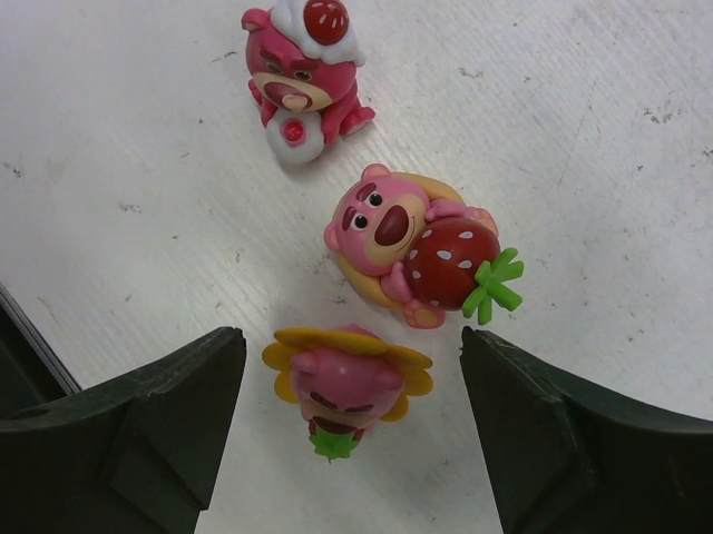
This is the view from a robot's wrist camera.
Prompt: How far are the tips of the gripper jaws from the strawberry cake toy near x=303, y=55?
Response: About 8.4cm.

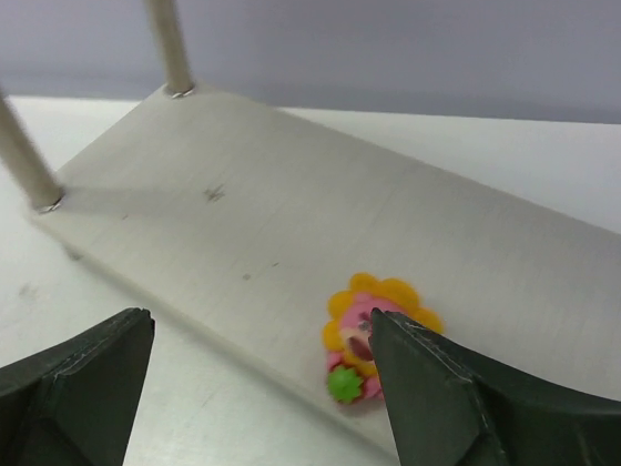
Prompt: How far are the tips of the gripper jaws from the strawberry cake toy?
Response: About 9.1cm.

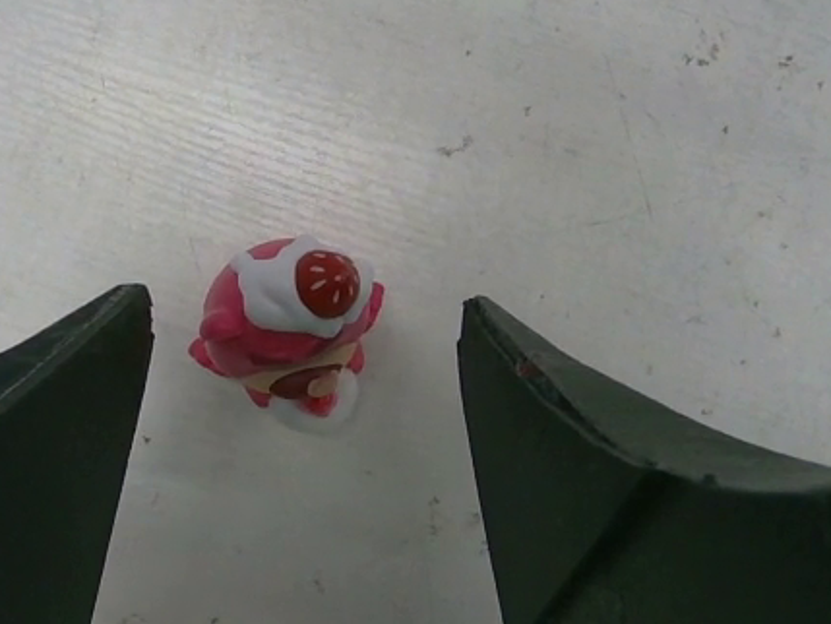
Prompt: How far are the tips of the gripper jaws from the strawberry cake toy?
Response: About 0.4cm.

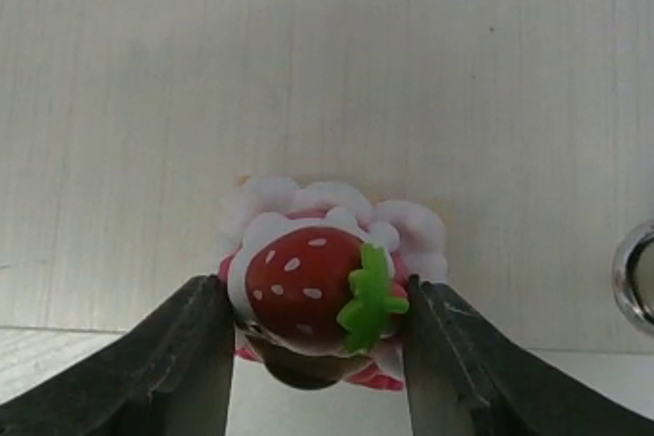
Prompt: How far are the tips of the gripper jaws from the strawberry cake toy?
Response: About 1.7cm.

